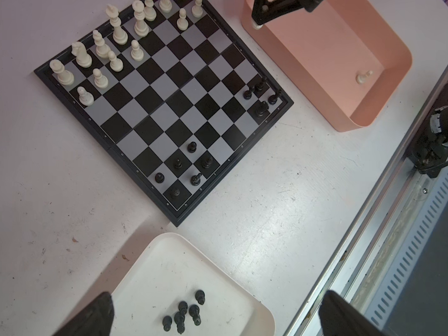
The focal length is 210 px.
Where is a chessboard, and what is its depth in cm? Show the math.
Location: (170, 104)
Opposite edges: (106, 21), (236, 162)
Size in pixels = sqrt((236 - 106)^2 + (162 - 21)^2) = 192 px
Physical size ≈ 24.8 cm
Distance = focal length * physical size / size in pixels = 210 * 24.8 / 192 = 27.1 cm
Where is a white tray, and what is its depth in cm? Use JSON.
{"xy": [172, 269], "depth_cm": 28.0}
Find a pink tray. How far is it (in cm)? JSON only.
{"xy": [332, 43], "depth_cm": 38.0}
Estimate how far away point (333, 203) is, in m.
0.346
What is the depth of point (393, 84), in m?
0.360
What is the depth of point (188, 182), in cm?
28.1
